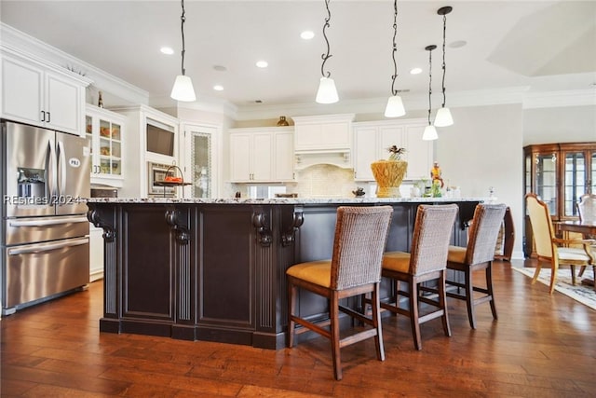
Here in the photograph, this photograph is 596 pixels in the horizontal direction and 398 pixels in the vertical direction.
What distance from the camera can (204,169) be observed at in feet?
18.5

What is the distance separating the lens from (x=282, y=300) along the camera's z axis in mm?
2180

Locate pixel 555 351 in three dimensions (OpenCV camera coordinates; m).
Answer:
(1.71, 1.01, 2.10)

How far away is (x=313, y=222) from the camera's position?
2.33 metres

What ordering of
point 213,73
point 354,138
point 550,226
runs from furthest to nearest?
point 354,138
point 213,73
point 550,226

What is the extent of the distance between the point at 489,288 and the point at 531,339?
46cm

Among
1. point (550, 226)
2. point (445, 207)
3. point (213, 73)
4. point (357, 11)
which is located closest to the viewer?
point (445, 207)

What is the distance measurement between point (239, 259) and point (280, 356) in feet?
2.24

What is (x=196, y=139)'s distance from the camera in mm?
5559

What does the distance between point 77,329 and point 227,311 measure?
1.29 m

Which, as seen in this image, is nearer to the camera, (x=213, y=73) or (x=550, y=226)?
(x=550, y=226)

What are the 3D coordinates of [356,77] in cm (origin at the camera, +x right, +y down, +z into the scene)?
(85, -176, 462)

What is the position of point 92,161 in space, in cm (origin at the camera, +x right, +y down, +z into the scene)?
(-256, -47, 396)

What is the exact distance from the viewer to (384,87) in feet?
16.5

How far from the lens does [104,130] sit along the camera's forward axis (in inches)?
165

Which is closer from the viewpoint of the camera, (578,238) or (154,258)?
(154,258)

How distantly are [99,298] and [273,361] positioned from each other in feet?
7.57

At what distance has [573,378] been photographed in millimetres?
1793

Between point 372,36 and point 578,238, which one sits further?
point 578,238

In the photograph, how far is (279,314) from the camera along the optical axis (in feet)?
7.10

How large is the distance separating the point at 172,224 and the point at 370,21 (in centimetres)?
266

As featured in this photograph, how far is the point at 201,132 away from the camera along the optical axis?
18.4ft

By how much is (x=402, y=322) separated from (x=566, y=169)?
4.63m
